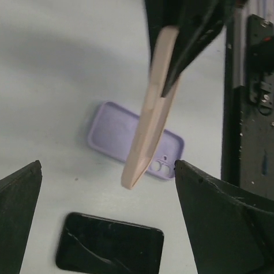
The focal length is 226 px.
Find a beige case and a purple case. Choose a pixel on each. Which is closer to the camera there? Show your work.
Beige case: at (149, 127), depth ≈ 18.9 cm
Purple case: at (111, 130), depth ≈ 33.5 cm
Compare the depths: 18.9 < 33.5
Answer: beige case
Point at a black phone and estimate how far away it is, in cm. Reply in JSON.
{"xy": [110, 245], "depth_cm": 30.1}
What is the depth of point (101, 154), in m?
0.325
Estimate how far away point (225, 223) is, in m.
0.089
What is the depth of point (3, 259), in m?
0.099
